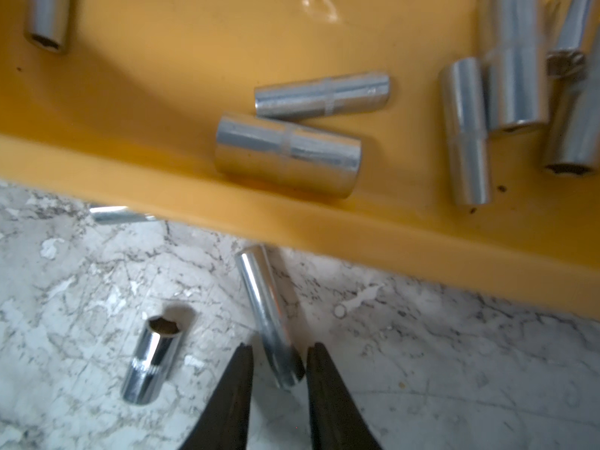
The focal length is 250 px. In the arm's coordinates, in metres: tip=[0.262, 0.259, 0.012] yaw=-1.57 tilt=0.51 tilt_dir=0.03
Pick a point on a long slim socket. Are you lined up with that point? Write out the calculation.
Long slim socket: at (267, 311)
Where the gripper would land: (282, 363)
Offset right in the picture ≈ -0.006 m
Offset up in the picture ≈ 0.019 m
Picture right, in the arm's axes = (cos(yaw), sin(yaw)) = (cos(-1.57), sin(-1.57)) = (0.001, -1.000)
Picture up, in the arm's axes = (-sin(yaw), cos(yaw)) = (1.000, 0.001)
Move = offset right × picture right + offset up × picture up = -0.006 × (0.001, -1.000) + 0.019 × (1.000, 0.001) = (0.019, 0.006) m
Goal = tip + move = (0.262, 0.259) + (0.019, 0.006) = (0.281, 0.265) m
Length of the move = √(0.019² + 0.006²) = 0.01992 m
Lined up (within 0.02 m)? 0.01992 < 0.02, so yes
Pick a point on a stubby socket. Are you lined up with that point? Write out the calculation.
Stubby socket: at (153, 358)
Where the gripper would land: (282, 363)
Offset right in the picture ≈ -0.047 m
Offset up in the picture ≈ 0.003 m
Picture right, in the arm's axes = (cos(yaw), sin(yaw)) = (cos(-1.57), sin(-1.57)) = (0.001, -1.000)
Picture up, in the arm's axes = (-sin(yaw), cos(yaw)) = (1.000, 0.001)
Move = offset right × picture right + offset up × picture up = -0.047 × (0.001, -1.000) + 0.003 × (1.000, 0.001) = (0.003, 0.047) m
Goal = tip + move = (0.262, 0.259) + (0.003, 0.047) = (0.265, 0.306) m
Length of the move = √(0.003² + 0.047²) = 0.047 m
Lined up (within 0.02 m)? 0.047 ≥ 0.02, so no
